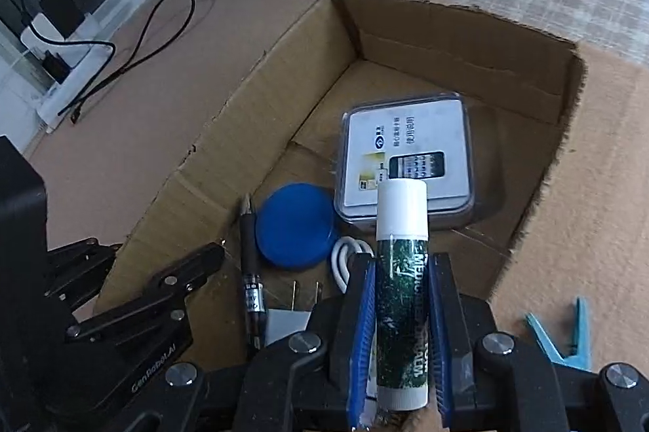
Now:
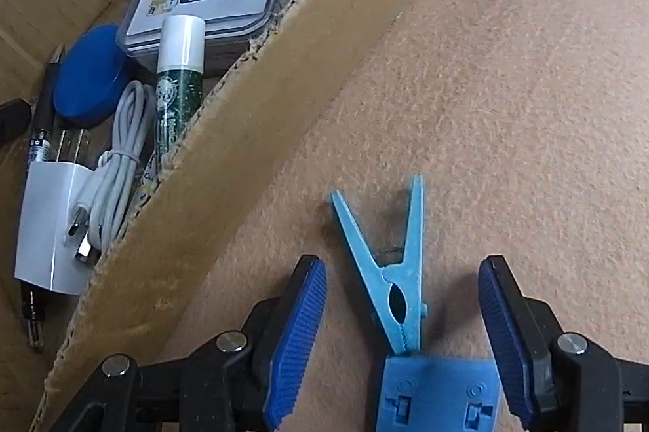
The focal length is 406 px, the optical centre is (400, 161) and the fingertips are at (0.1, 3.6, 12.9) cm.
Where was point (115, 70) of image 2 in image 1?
[327, 229]
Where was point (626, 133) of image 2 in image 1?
out of view
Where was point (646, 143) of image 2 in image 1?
out of view
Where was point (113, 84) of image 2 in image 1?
[328, 241]
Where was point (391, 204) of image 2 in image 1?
[563, 316]
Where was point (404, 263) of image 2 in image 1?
[578, 355]
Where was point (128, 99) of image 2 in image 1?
[342, 252]
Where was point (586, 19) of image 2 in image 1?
out of view
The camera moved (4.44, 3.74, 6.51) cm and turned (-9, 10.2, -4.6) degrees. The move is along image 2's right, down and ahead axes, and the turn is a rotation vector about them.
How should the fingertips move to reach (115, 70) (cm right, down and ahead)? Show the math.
Same point in image 1: (327, 229)
Lens distortion: too large to triangulate
Depth by eye ≈ 14.0 cm
Right of the camera ≈ -12.3 cm
Down from the camera ≈ -3.9 cm
Offset = (right, down, depth) - fingertips = (-12.3, -3.9, 14.0) - (0.1, 3.6, 12.9) = (-12.4, -7.5, 1.1) cm
Between the fingers? no
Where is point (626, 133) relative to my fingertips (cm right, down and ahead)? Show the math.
Same point in image 1: out of view, so can't triangulate
Depth by eye ≈ 14.4 cm
Right of the camera ≈ 9.0 cm
Down from the camera ≈ -1.1 cm
Offset = (right, down, depth) - fingertips = (9.0, -1.1, 14.4) - (0.1, 3.6, 12.9) = (8.9, -4.7, 1.5) cm
Between the fingers? no
